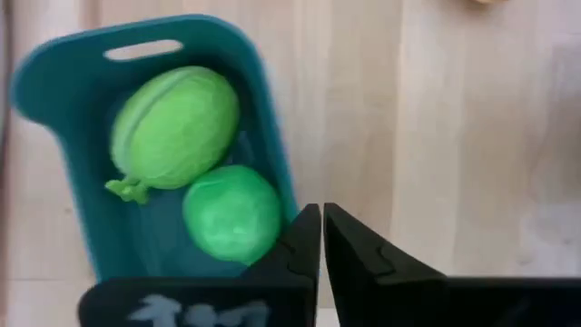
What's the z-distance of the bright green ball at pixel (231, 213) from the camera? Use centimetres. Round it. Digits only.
14
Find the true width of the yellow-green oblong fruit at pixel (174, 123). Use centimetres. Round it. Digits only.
7
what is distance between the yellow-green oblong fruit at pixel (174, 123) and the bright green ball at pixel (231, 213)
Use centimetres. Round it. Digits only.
5
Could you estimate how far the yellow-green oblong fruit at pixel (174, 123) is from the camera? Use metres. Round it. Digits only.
0.14
